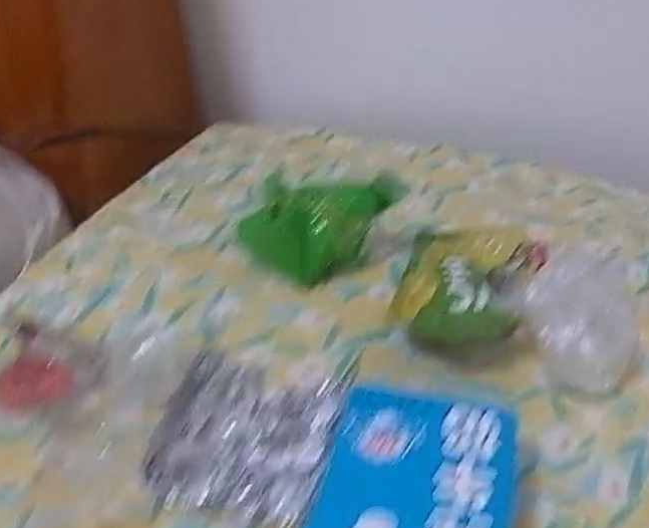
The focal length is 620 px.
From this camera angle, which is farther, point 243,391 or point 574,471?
point 243,391

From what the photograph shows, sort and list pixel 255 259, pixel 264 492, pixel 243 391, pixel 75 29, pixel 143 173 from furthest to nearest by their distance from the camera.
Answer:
pixel 143 173
pixel 75 29
pixel 255 259
pixel 243 391
pixel 264 492

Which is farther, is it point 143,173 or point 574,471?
point 143,173

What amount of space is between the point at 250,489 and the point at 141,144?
0.344m

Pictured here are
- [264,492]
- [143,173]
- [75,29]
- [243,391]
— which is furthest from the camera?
[143,173]

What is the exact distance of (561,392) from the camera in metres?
0.271

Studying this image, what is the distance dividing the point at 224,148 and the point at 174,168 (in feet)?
0.152

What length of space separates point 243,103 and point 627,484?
1.493ft

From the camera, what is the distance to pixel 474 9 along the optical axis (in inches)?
17.41

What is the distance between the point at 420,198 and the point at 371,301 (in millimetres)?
114

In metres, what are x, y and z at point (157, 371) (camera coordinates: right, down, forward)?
(-0.081, 0.051, 0.290)

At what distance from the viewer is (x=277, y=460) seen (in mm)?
243

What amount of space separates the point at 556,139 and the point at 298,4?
231 millimetres

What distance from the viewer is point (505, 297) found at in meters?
0.279

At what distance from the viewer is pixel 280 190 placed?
35.0 centimetres

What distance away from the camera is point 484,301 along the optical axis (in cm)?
27.9

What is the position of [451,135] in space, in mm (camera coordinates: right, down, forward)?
(106, -110, 501)

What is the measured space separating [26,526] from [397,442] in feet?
0.510

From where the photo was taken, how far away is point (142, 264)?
0.364 meters

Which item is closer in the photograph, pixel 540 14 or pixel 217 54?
pixel 540 14

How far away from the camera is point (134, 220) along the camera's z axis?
1.335 ft

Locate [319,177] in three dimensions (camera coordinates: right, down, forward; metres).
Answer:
(-0.003, -0.062, 0.441)

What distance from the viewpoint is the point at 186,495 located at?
0.229 meters
